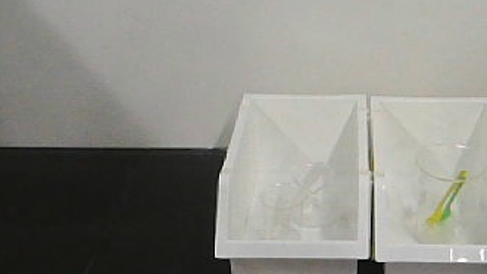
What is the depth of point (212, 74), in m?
0.955
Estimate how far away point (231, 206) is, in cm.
73.3
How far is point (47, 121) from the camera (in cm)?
99.5
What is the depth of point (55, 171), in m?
0.962
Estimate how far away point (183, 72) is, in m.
0.956
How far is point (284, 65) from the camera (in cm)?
95.2
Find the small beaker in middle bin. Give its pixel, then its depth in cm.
(437, 165), 90.5 cm
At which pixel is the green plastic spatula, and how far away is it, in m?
(445, 209), 0.833 m
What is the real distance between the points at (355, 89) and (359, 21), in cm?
9.5
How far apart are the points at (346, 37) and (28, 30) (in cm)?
41.4
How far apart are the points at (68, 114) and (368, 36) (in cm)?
42.5
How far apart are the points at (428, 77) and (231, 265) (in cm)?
36.4
